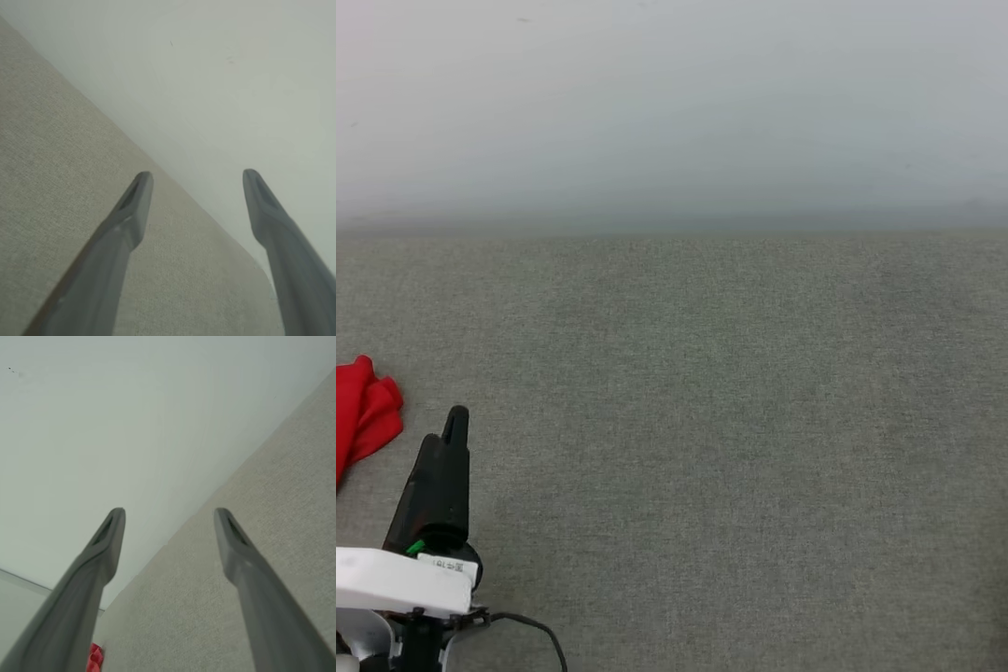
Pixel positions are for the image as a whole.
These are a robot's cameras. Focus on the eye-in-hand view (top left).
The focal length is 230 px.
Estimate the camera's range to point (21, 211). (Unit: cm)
Estimated at 21.4 cm.
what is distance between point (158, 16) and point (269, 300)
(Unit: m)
~0.720 m
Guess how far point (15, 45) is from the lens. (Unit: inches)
Its depth is about 13.4 in.
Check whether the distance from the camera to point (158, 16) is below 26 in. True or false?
true
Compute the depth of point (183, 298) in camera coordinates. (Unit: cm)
The depth is 30.6 cm.
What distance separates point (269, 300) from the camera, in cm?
Maybe 55.4 cm.
